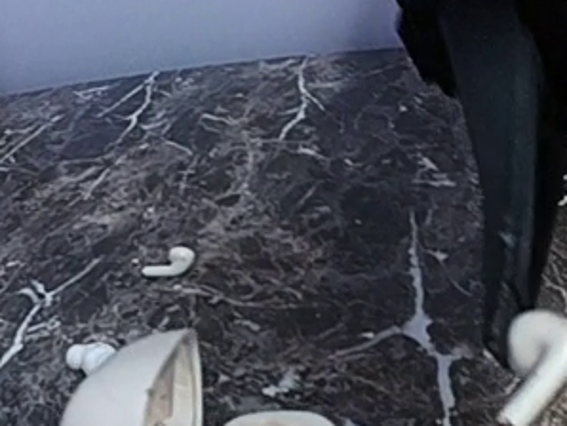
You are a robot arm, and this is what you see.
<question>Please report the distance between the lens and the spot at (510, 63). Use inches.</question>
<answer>5.2 in</answer>
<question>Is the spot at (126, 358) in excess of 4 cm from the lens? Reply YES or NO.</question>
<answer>YES</answer>
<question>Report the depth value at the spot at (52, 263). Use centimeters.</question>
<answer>40.9 cm</answer>
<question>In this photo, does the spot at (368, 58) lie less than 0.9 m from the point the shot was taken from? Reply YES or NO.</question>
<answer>YES</answer>
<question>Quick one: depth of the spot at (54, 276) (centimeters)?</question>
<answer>39.5 cm</answer>
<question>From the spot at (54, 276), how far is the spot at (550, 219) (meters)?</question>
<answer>0.327 m</answer>
